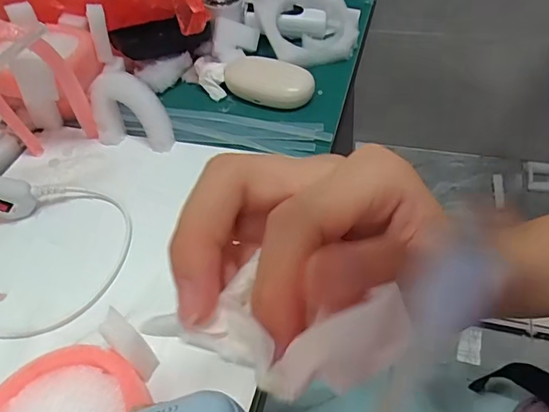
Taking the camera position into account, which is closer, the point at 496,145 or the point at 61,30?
the point at 61,30

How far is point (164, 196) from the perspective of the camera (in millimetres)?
415

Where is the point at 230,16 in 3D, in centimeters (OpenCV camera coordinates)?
(-5.0, -21.9, 55.2)

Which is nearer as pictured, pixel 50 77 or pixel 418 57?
pixel 50 77

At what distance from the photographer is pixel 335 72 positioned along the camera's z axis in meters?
0.543

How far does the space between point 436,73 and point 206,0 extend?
1.053m

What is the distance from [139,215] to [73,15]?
0.853ft

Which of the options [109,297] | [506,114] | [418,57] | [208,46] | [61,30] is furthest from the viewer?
[418,57]

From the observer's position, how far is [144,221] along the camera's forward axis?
0.397 meters

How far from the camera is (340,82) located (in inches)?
21.02

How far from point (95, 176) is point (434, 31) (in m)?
1.065

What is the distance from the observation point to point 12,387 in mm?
287

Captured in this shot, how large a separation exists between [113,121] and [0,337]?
0.216m

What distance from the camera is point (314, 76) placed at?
51.7cm

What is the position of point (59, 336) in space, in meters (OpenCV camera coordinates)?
(-0.150, 0.092, 0.336)

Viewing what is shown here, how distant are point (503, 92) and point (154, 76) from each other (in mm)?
932

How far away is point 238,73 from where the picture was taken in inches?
19.81

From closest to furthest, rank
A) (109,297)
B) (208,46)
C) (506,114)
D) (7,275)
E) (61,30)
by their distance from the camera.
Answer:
(109,297)
(7,275)
(61,30)
(208,46)
(506,114)

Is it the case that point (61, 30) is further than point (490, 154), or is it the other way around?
point (490, 154)

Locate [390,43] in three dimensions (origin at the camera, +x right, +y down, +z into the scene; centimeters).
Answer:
(32.1, -44.8, 130.7)

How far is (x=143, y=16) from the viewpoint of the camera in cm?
52.4

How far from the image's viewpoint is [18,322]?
13.56 inches

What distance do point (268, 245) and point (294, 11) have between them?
0.505 m
